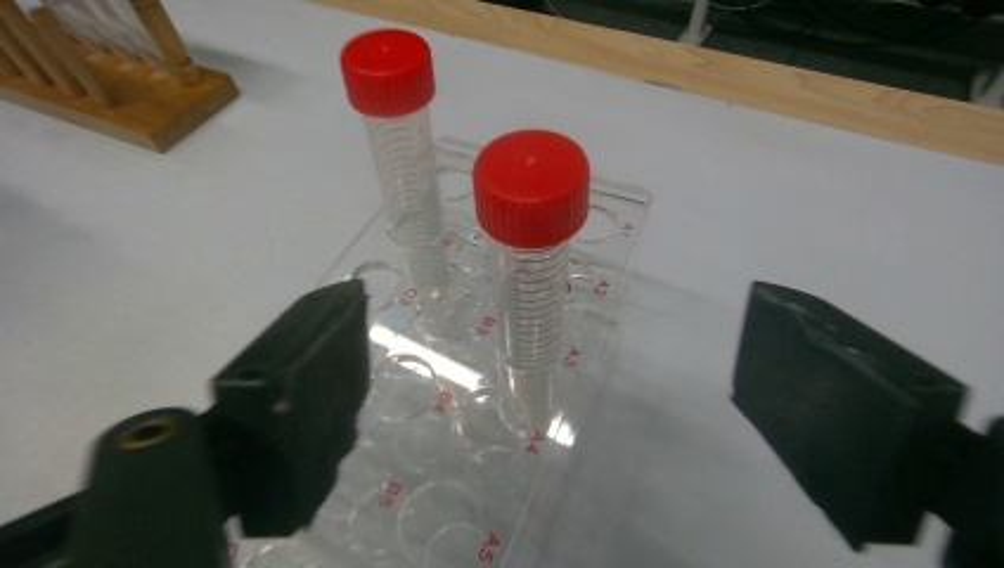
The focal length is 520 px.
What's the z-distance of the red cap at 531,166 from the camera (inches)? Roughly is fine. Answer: 3 in
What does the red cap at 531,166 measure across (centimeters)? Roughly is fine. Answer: 2 cm
